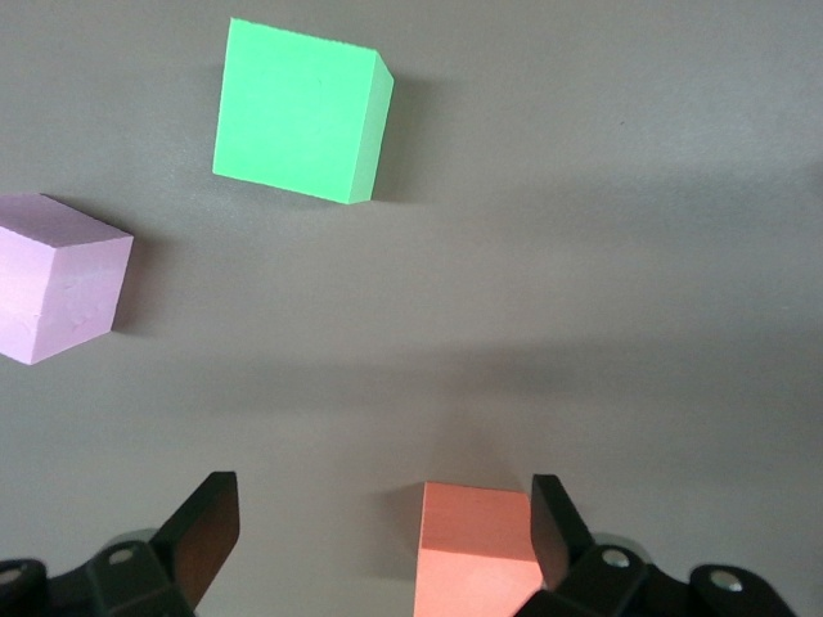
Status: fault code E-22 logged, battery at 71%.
> how much left or right till im lined up with the green block at (300, 109)
In mm, please. A rough figure will do.
37 mm to the left.
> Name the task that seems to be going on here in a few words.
Picking up or sorting coloured blocks
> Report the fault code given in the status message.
The fault code is E-22.
> how far do I still have to push forward to be even with the green block at (300, 109)
In mm, please. A rough figure will do.
Roughly 51 mm.
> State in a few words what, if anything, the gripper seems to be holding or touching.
Possibly touching the orange block
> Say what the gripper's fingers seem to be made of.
They seem to be made of black plastic or metal, with metal screws.
